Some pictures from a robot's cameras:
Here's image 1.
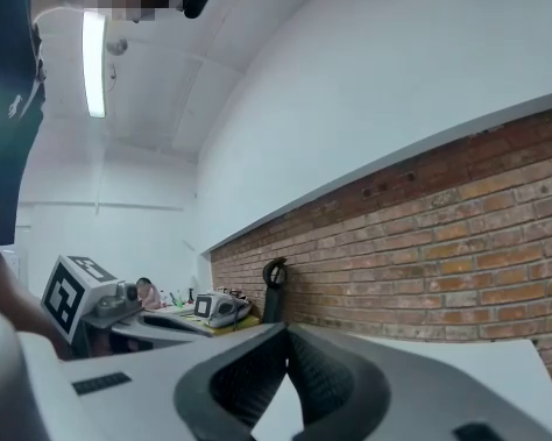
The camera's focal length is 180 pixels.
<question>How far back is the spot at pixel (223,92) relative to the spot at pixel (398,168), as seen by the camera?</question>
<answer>Approx. 122.8 cm</answer>
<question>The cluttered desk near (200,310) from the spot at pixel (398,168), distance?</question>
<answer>Approx. 138.4 cm</answer>
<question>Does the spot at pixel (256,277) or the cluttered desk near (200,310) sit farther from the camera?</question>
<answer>The spot at pixel (256,277)</answer>
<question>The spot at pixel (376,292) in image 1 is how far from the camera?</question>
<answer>Approx. 60.1 cm</answer>
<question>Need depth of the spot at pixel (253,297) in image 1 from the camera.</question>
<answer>Approx. 137.6 cm</answer>
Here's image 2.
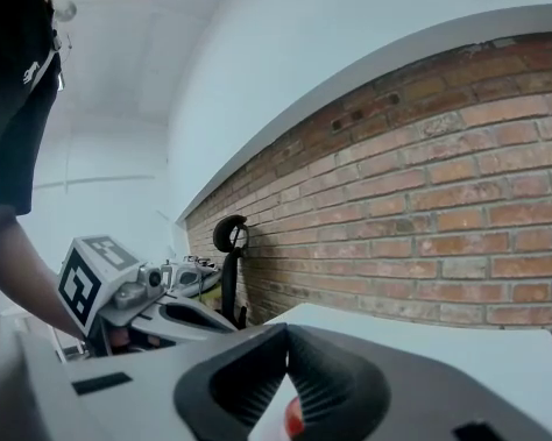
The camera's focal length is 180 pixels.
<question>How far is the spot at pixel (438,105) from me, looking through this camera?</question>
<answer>Approx. 28.6 cm</answer>
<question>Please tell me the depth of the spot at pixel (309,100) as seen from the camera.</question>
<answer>Approx. 46.7 cm</answer>
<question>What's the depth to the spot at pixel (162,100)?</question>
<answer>Approx. 198.2 cm</answer>
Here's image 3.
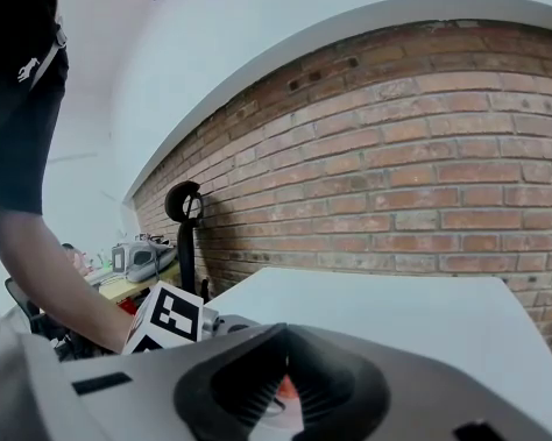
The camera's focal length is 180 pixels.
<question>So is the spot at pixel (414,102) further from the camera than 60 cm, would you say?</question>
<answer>Nope</answer>
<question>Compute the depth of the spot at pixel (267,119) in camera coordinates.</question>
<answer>Approx. 58.1 cm</answer>
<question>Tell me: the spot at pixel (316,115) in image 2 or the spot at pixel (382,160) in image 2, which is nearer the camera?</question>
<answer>The spot at pixel (382,160) in image 2</answer>
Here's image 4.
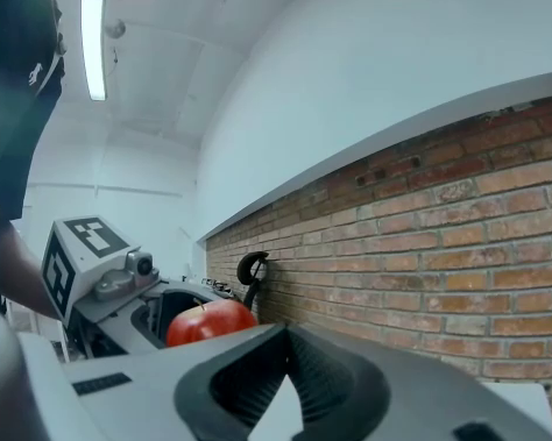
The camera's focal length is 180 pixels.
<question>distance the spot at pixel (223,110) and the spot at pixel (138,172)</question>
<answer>Approx. 145.8 cm</answer>
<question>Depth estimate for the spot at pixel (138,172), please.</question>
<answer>Approx. 217.7 cm</answer>
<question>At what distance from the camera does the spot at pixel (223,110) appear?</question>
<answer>Approx. 181.2 cm</answer>
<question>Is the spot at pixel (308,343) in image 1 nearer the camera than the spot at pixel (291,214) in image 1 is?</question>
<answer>Yep</answer>
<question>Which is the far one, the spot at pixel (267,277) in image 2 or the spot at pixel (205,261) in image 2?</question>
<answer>The spot at pixel (205,261) in image 2</answer>
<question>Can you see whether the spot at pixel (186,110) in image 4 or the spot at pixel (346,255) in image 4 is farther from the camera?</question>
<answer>The spot at pixel (186,110) in image 4</answer>
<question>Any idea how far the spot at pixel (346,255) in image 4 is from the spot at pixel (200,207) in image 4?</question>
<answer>Approx. 195.3 cm</answer>
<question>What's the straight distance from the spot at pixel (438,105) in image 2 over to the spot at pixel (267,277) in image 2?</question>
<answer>Approx. 92.2 cm</answer>
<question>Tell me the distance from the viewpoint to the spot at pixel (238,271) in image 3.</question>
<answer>Approx. 83.9 cm</answer>
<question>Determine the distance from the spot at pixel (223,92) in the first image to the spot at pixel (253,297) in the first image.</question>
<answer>Approx. 218.9 cm</answer>
